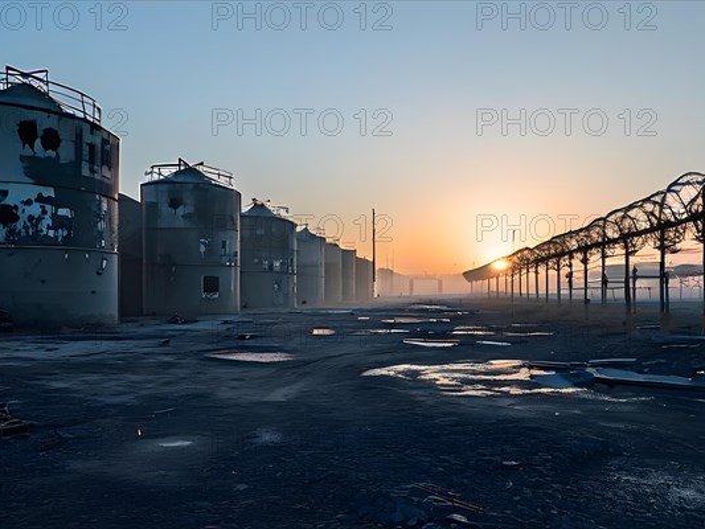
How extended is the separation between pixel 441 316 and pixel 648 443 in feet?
106

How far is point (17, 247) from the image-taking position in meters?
21.8

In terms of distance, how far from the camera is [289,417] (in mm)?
7727

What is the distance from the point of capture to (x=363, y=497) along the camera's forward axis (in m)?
4.65

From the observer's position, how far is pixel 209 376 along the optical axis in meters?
11.5

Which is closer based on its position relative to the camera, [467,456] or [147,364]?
[467,456]

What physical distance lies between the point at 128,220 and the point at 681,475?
3492 cm

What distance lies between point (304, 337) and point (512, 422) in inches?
543

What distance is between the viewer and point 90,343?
17830 mm

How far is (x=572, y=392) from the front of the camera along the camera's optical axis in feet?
32.2

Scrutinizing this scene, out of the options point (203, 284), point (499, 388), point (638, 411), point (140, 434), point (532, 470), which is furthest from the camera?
point (203, 284)

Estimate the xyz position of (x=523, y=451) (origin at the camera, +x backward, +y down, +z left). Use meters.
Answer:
(-6.01, 1.92, -1.74)

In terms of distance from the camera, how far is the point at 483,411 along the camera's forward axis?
804 centimetres

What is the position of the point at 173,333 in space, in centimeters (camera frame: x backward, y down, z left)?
(-2186, 262, 673)

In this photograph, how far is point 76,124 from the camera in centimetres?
2360

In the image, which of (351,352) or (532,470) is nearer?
(532,470)

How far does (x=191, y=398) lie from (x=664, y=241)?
79.2 ft

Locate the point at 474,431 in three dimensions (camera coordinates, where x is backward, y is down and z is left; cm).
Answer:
(-686, 196, -142)

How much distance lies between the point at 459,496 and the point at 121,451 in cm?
352

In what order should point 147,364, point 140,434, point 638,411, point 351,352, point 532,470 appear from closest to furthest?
1. point 532,470
2. point 140,434
3. point 638,411
4. point 147,364
5. point 351,352

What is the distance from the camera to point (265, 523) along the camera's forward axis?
4.14m

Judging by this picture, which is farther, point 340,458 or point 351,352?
point 351,352

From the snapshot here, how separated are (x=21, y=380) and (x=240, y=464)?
22.7ft
